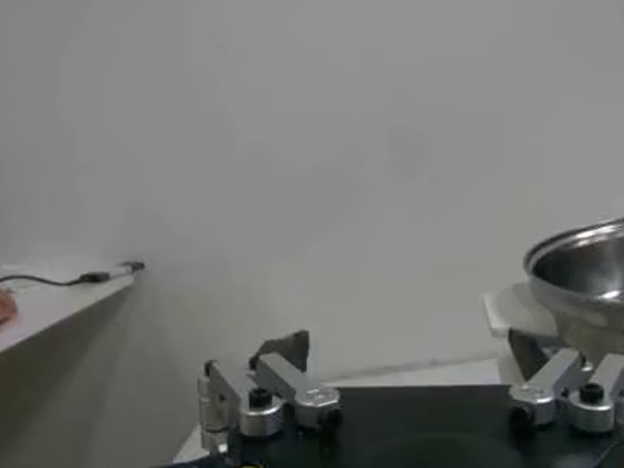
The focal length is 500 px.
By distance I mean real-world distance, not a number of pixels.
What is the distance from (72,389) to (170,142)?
0.422m

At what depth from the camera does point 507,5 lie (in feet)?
2.034

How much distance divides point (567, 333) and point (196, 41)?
23.71 inches

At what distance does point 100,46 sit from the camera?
72.2 centimetres

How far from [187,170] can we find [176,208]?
0.058 meters

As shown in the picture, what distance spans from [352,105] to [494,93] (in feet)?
0.634

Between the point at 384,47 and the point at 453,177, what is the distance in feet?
0.650

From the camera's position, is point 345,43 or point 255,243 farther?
point 255,243

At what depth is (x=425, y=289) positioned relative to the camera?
0.713 meters

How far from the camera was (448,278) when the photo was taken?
2.313 ft

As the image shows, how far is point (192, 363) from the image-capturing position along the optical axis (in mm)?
796

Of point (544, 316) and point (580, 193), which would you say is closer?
point (544, 316)

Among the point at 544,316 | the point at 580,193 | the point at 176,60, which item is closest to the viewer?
the point at 544,316

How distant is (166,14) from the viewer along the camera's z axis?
0.698 metres

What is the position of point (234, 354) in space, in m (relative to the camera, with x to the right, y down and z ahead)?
(-0.113, 0.182, 0.782)

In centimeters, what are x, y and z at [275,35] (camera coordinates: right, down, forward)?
(-4.7, -26.7, 68.0)

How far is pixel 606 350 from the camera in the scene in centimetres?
27.6

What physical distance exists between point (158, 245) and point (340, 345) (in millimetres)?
305

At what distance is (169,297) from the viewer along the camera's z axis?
0.781 m

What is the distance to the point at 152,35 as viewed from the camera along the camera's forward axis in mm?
707

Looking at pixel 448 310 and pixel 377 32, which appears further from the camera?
pixel 448 310

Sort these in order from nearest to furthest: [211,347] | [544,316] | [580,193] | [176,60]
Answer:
[544,316] < [580,193] < [176,60] < [211,347]

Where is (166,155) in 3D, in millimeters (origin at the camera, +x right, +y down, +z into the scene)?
(-202, -111, 739)
